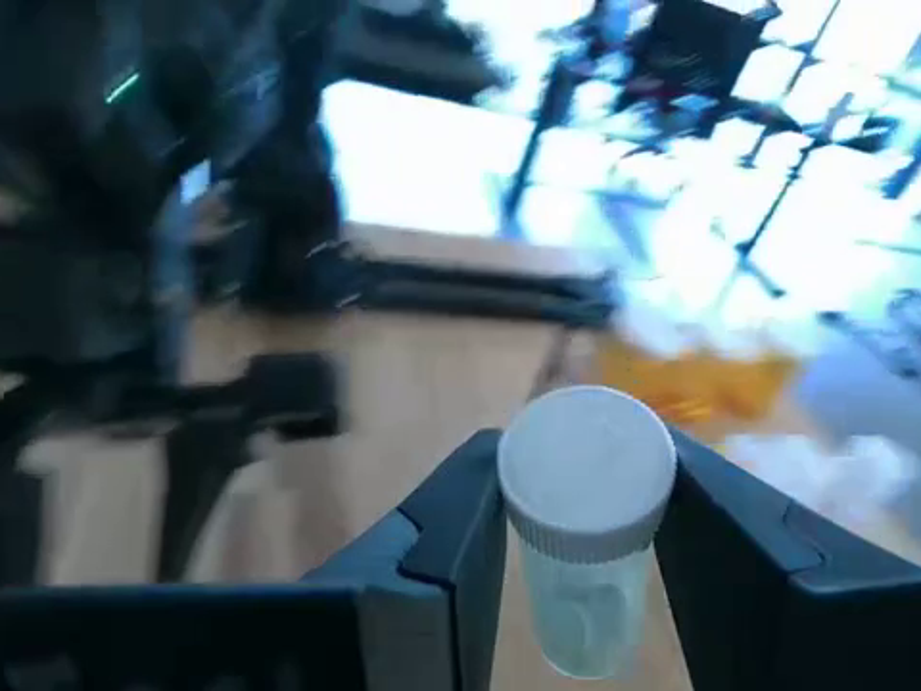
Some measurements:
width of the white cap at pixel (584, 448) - 1.0 inches
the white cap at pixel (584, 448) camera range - 3.6 inches
